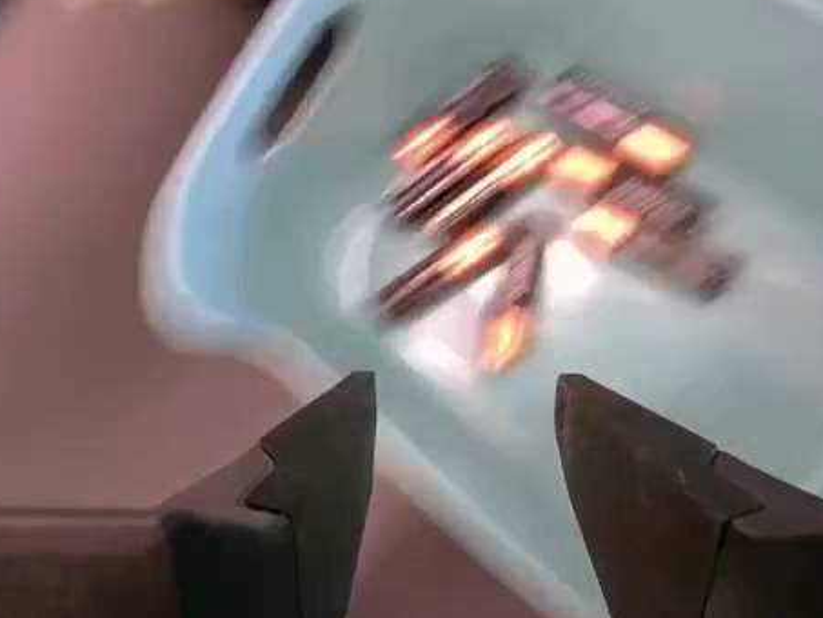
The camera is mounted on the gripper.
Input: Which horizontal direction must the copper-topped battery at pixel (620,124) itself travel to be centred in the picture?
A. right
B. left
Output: B. left
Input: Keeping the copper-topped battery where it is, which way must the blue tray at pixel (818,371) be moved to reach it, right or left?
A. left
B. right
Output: A. left
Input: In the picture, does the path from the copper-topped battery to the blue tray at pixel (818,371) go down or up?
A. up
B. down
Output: B. down
